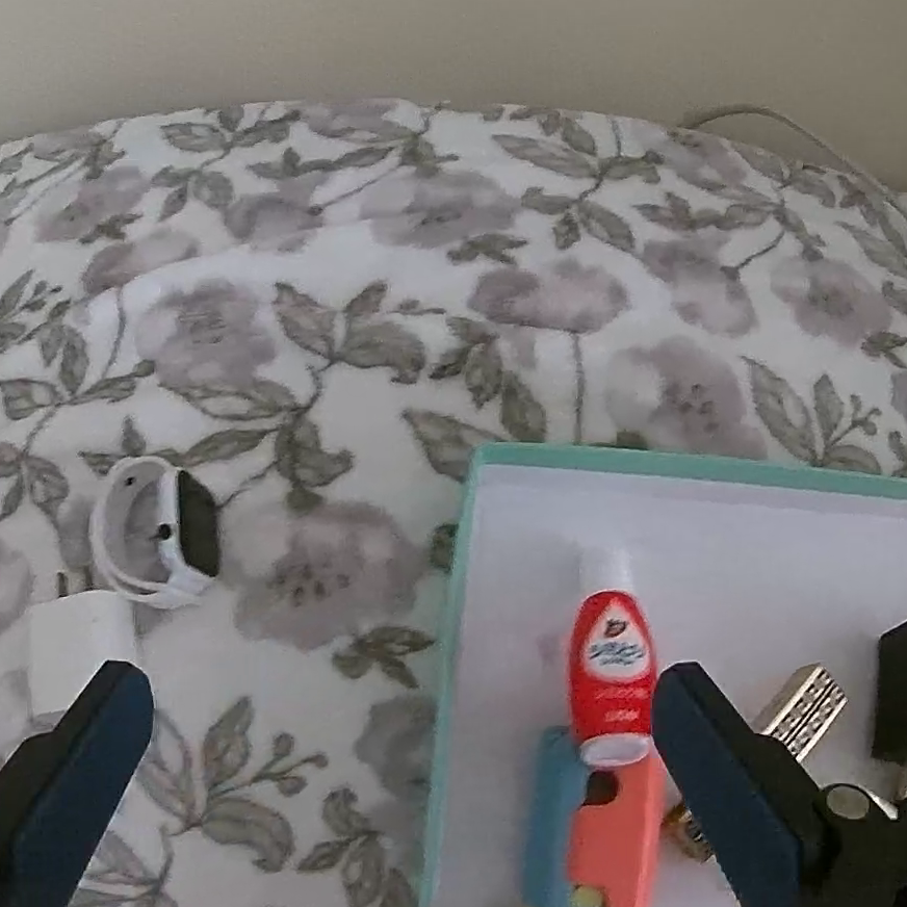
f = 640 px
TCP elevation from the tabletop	9 centimetres
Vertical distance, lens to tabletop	23 centimetres
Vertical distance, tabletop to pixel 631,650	4 centimetres
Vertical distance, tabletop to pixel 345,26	4 centimetres
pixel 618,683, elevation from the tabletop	4 centimetres
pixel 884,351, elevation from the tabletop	0 centimetres
